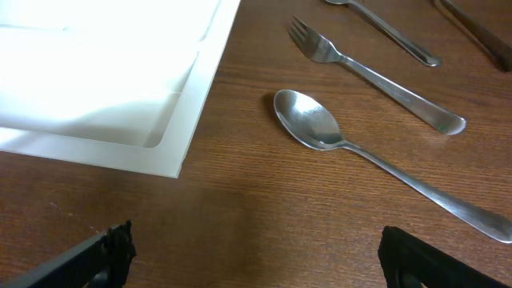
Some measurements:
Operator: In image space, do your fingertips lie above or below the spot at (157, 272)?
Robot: Above.
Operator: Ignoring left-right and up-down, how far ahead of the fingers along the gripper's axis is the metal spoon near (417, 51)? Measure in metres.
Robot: 0.215
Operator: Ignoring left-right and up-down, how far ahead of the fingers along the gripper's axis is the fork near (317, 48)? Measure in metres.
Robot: 0.213
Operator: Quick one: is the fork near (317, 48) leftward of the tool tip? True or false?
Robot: False.
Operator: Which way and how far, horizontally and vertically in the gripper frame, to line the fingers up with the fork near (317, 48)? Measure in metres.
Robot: right 0.064 / up 0.049
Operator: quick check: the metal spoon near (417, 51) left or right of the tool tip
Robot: right
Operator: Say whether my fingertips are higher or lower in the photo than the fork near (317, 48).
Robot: Lower.
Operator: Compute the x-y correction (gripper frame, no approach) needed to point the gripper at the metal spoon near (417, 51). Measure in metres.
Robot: right 0.170 / up 0.046
